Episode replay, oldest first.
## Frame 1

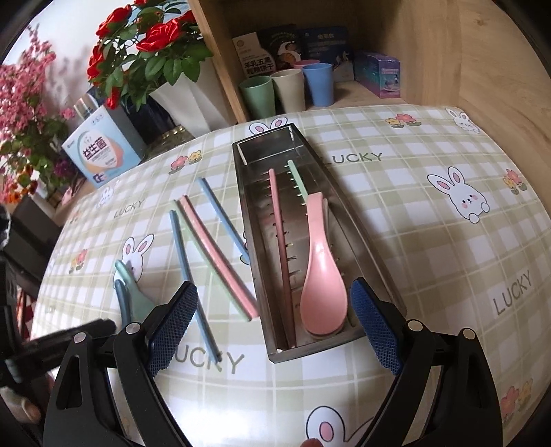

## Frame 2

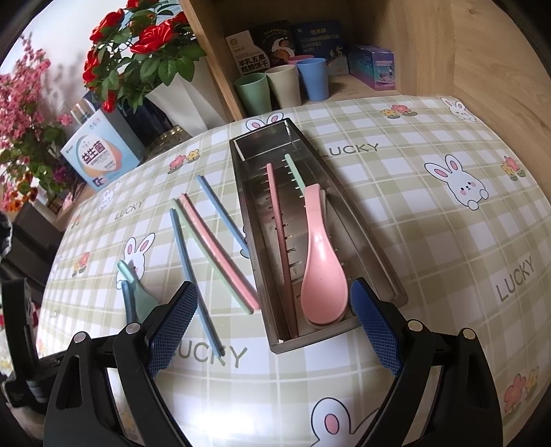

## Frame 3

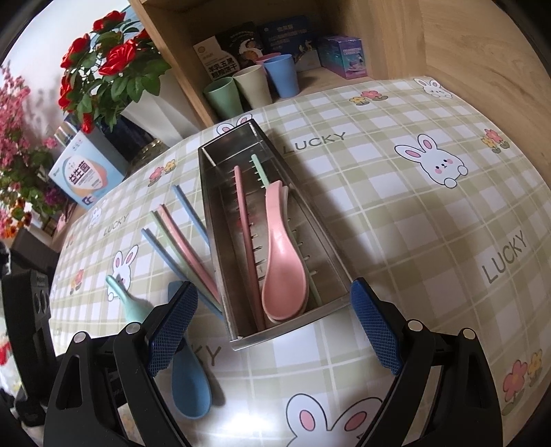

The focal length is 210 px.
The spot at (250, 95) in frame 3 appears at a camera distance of 413 mm.
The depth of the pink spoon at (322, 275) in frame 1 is 166 mm.
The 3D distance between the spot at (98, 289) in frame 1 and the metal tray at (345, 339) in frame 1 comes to 356 mm.
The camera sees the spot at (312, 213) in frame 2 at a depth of 192 mm.
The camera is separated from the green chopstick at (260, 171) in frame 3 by 265 mm.
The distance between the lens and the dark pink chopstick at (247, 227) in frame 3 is 227 mm.
